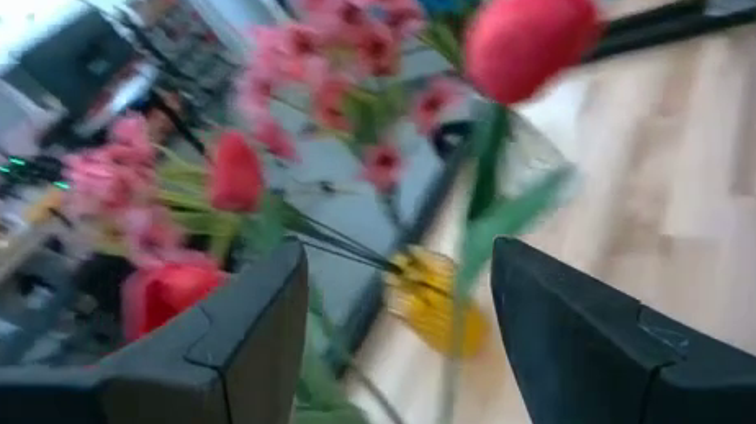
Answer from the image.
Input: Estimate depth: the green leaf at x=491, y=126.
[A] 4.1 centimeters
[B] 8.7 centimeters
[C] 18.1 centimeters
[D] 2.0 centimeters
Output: [C] 18.1 centimeters
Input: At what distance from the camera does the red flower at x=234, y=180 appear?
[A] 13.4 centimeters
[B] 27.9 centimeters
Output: [B] 27.9 centimeters
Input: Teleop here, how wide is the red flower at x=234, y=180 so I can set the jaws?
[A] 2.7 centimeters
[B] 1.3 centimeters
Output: [A] 2.7 centimeters
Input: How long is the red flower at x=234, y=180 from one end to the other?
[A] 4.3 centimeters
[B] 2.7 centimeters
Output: [A] 4.3 centimeters
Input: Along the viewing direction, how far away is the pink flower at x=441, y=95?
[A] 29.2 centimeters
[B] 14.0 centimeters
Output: [A] 29.2 centimeters
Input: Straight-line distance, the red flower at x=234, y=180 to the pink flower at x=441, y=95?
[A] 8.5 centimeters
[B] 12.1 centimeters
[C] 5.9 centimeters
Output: [B] 12.1 centimeters
